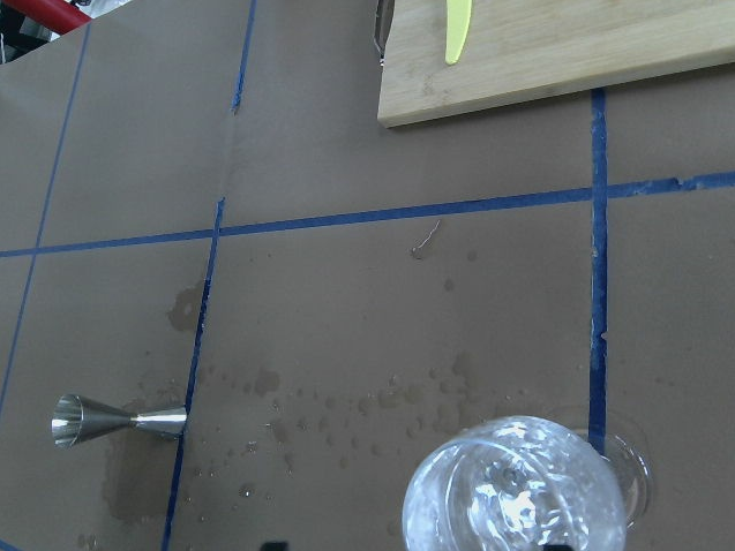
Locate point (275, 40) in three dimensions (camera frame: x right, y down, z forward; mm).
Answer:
(-107, -273, 620)

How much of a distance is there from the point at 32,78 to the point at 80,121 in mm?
242

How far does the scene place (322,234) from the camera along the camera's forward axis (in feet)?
1.689

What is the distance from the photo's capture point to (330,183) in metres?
0.524

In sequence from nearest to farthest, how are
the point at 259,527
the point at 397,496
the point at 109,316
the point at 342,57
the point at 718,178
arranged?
1. the point at 718,178
2. the point at 397,496
3. the point at 259,527
4. the point at 342,57
5. the point at 109,316

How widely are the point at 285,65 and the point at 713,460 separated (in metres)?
0.539

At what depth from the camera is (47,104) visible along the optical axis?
91.4 centimetres

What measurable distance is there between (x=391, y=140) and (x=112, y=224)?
1.416 feet

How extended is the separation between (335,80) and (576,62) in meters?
0.249

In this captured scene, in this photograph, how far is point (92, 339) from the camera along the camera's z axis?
2.239 ft

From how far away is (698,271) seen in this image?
0.339 meters

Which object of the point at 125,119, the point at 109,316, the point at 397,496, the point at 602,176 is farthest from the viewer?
the point at 125,119

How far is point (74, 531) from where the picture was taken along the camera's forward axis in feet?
2.017

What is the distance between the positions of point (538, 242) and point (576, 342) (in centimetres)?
7.9

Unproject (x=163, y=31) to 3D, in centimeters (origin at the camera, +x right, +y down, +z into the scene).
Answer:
(-29.2, -34.9, 76.1)

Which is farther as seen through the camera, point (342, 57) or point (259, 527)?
point (342, 57)

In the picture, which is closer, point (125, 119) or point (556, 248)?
point (556, 248)

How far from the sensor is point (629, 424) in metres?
0.340

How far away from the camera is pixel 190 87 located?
0.692 meters

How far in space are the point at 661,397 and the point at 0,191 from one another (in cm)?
105.2

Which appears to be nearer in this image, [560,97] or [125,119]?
[560,97]

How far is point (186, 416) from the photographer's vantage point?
0.558 metres

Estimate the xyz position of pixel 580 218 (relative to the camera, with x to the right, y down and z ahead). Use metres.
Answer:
(0.155, -0.041, 0.386)
